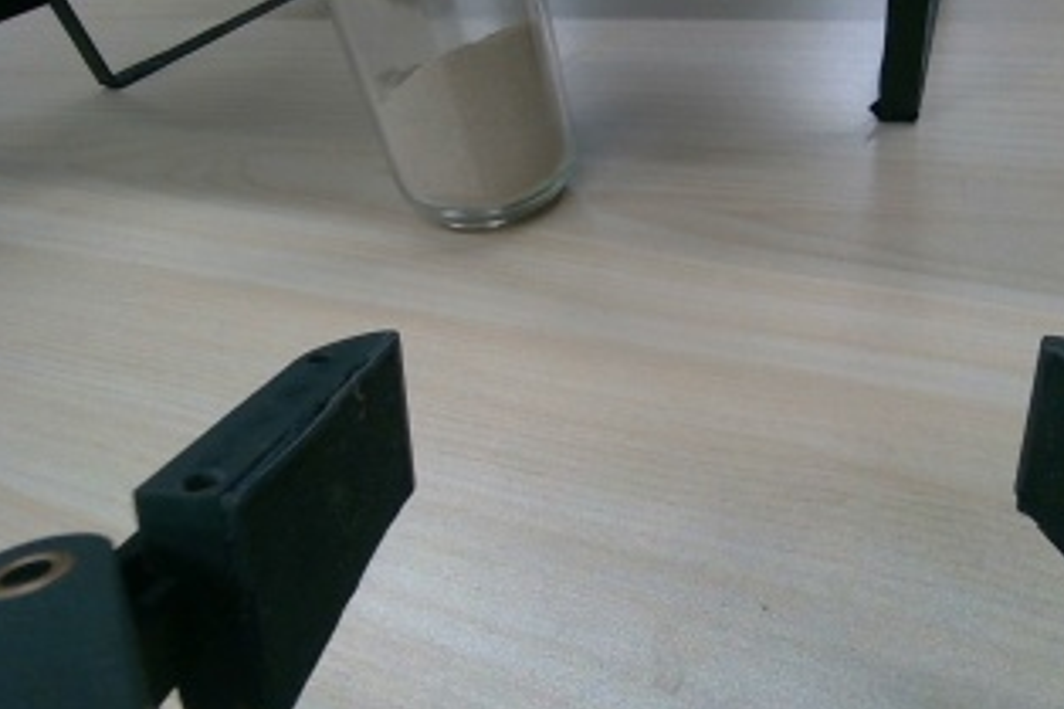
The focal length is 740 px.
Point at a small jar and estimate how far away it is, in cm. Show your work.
Position in the image: (459, 89)
Opposite edges: (356, 77), (552, 38)
Span in the image = √((552 − 356)² + (77 − 38)²) = 200 px
Actual span ≈ 5.9 cm
Depth = focal length × actual span / span in the image = 740 × 5.9 / 200 = 21.8 cm
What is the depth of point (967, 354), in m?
0.17
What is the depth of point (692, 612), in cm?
13.4
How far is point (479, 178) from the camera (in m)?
0.23
